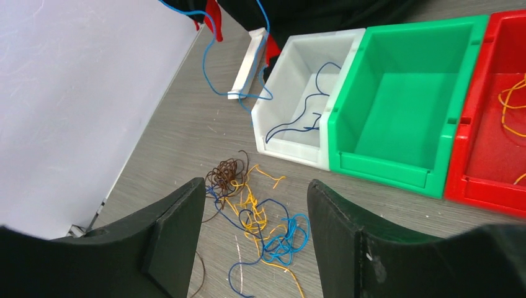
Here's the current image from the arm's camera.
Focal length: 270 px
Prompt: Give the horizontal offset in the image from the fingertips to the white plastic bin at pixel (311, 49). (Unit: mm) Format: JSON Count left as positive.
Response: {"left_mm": -83}

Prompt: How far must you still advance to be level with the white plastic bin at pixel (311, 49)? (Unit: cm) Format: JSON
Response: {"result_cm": 29.7}

